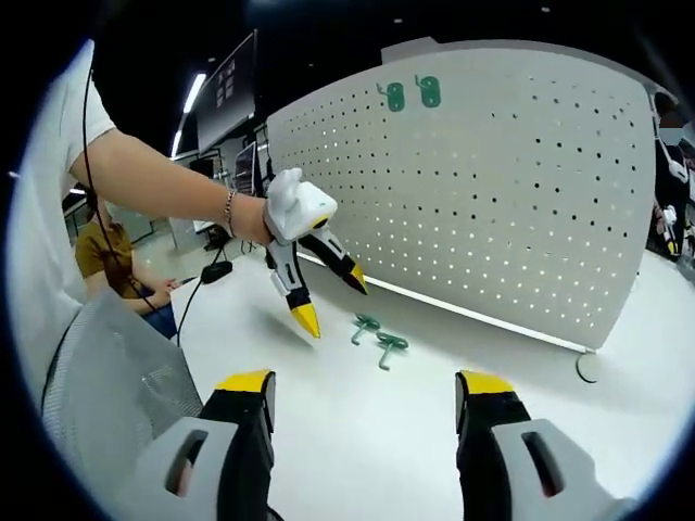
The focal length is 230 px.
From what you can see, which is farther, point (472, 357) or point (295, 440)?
point (472, 357)

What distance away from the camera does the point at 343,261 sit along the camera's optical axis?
0.339 m

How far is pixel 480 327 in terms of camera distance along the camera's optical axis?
0.975ft

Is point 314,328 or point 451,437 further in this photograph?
point 314,328

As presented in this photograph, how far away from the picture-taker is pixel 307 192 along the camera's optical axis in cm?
24.8

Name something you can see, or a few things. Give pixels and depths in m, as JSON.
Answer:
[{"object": "hooks", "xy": [383, 338], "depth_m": 0.290}]

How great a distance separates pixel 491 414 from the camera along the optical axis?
0.062m

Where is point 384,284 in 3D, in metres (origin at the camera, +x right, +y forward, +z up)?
(0.044, 0.421, -0.033)

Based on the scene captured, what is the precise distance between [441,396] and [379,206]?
282 millimetres

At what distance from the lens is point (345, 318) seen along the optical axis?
0.352 metres

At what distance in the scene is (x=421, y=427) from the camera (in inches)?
7.19

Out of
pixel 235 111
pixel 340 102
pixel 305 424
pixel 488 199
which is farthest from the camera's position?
pixel 235 111

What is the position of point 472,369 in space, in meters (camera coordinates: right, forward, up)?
(0.136, 0.236, -0.124)

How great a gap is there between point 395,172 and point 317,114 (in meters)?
0.197

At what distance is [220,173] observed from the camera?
413.5cm

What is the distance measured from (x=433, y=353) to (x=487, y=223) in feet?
0.582

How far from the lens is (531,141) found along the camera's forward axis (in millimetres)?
170

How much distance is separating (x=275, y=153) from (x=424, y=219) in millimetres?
401
